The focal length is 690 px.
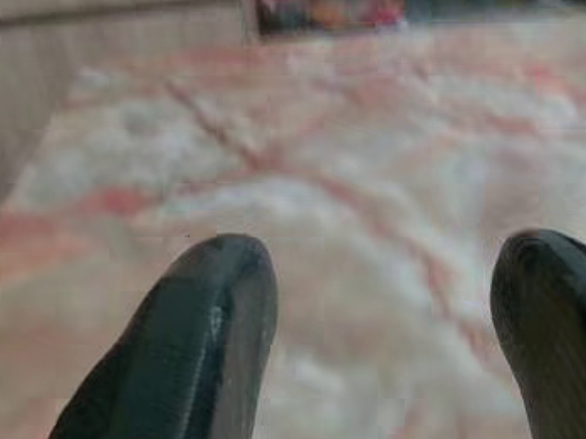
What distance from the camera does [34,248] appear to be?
0.488 m

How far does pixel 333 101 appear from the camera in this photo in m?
0.656

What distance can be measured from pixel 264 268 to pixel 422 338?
28.2 cm

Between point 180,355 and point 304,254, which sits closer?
point 180,355

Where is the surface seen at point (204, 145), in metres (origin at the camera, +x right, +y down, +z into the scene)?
(-0.078, -0.066, 0.601)

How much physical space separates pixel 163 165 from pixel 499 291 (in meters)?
0.495

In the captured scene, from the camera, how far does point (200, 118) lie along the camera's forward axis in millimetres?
652

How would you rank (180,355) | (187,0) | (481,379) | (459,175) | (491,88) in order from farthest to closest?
(187,0)
(491,88)
(459,175)
(481,379)
(180,355)

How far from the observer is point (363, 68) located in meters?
0.726

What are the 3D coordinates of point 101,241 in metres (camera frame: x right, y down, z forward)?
(-0.135, 0.015, 0.485)

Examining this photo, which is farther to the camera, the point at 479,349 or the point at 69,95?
the point at 69,95

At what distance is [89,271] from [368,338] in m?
0.198

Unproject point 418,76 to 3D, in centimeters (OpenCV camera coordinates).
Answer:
(13.0, -14.8, 69.0)

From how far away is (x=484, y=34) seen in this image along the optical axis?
791 mm

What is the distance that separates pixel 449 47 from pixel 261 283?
71.7cm

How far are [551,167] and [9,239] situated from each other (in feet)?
1.334

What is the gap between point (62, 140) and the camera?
0.642 metres

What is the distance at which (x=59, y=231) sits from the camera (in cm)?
50.5

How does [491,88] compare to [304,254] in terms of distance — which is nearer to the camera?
[304,254]

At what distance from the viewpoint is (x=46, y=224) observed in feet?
1.685

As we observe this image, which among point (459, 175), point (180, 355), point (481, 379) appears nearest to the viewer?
point (180, 355)

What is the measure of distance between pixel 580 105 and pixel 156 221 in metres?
0.383

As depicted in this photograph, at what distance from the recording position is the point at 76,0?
1058 millimetres
